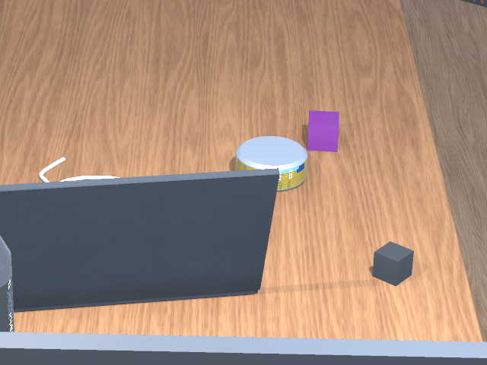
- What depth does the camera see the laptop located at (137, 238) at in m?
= 1.64
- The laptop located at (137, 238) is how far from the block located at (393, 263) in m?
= 0.29
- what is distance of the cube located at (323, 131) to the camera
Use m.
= 2.03
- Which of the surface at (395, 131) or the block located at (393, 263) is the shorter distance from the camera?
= block located at (393, 263)
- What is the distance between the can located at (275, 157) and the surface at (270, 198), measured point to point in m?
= 0.32
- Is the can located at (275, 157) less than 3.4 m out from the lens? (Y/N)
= Y.
